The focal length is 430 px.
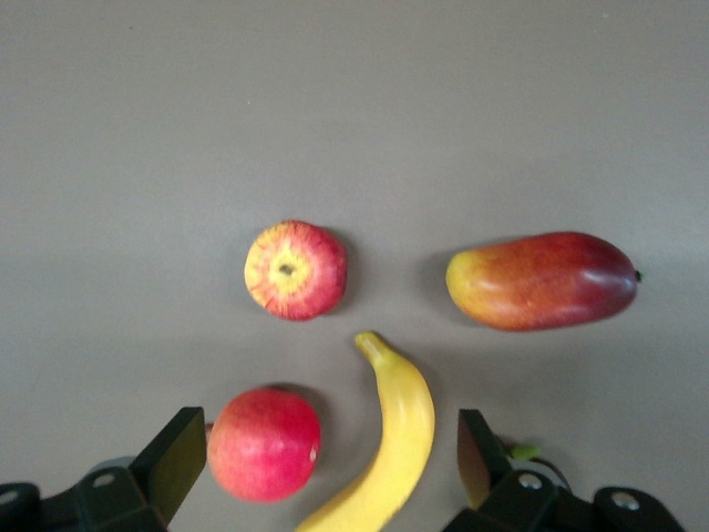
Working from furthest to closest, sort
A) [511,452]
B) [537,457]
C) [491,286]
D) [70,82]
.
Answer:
1. [70,82]
2. [511,452]
3. [537,457]
4. [491,286]

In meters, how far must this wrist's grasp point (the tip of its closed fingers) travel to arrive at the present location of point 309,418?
0.155

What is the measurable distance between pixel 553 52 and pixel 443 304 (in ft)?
0.671

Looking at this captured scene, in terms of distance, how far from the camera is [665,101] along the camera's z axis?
30.8 cm

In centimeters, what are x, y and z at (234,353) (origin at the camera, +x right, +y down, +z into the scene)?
(-10.2, 6.8, 35.3)

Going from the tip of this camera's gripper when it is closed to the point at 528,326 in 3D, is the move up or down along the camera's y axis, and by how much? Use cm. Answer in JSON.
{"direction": "up", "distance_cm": 2.5}

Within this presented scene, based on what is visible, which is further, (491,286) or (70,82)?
(70,82)

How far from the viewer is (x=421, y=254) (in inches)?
13.10

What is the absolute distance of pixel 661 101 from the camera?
0.309m

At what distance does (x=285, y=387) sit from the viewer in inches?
13.75

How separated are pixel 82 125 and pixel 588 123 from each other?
0.408 meters

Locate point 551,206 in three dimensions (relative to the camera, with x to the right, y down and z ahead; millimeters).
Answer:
(144, -48, 320)

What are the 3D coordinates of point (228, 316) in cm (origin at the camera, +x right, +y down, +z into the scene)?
(-10.6, 3.8, 35.3)

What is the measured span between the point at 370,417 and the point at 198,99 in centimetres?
29.3

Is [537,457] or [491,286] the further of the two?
[537,457]

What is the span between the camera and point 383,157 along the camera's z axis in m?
0.334

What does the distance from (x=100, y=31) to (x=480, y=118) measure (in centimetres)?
32.2

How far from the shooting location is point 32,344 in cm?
37.4

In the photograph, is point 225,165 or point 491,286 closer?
point 491,286

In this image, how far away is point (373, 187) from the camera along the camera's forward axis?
0.335m

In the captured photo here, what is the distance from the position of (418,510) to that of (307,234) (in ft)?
0.775

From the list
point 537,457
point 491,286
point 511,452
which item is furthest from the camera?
point 511,452

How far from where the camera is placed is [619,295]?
0.894 feet

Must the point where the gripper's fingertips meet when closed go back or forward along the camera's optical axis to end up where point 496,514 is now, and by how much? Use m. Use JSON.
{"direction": "back", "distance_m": 0.076}

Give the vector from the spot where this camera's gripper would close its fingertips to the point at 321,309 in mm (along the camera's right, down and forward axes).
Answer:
(-14, -36, 125)

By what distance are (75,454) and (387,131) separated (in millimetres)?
383

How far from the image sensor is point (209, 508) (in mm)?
360
